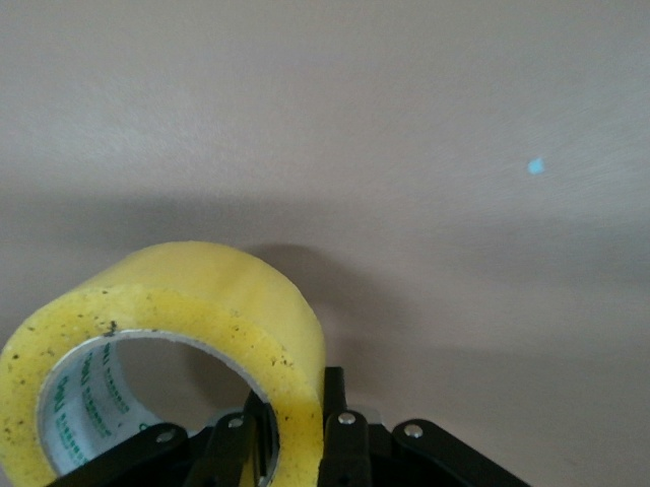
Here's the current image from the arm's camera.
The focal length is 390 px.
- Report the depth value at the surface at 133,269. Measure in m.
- 0.123m
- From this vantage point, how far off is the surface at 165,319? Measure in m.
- 0.112m
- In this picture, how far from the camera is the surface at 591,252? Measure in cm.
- 18.7cm
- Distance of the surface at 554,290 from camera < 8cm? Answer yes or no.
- No
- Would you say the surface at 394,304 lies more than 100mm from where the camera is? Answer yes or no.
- Yes
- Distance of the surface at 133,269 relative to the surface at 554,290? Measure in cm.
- 18.5cm
